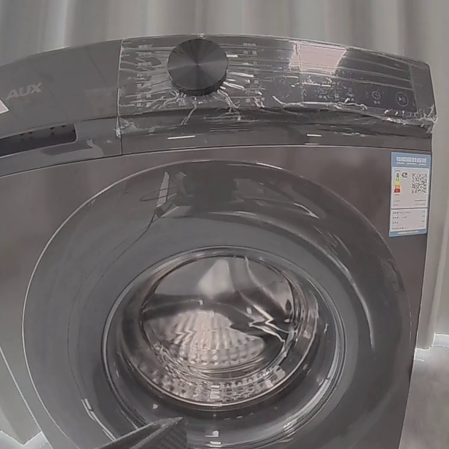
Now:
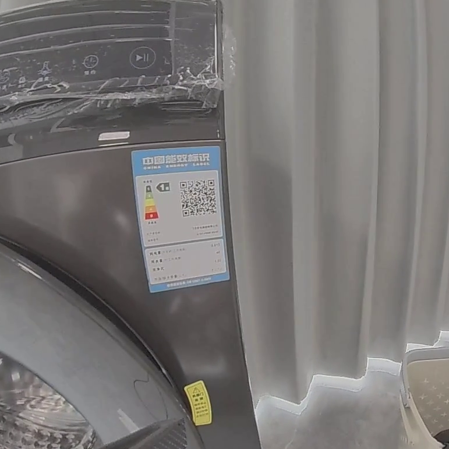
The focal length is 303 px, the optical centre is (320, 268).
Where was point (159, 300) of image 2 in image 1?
[393, 242]
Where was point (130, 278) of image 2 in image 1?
[380, 226]
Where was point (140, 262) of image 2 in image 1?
[387, 217]
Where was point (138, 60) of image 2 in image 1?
[400, 100]
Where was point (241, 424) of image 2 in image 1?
[410, 335]
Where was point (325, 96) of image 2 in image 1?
hidden
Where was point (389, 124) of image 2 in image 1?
out of view
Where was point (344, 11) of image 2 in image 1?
[429, 39]
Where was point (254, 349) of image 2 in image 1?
hidden
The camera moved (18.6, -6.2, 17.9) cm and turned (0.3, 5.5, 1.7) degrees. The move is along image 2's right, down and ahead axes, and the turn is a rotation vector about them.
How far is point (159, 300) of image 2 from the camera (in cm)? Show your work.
Match in image 1: (393, 242)
Lens distortion: too large to triangulate
Depth ≈ 22.8 cm
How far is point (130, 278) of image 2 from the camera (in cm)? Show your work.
Match in image 1: (380, 226)
Lens distortion: too large to triangulate
Depth ≈ 21.2 cm
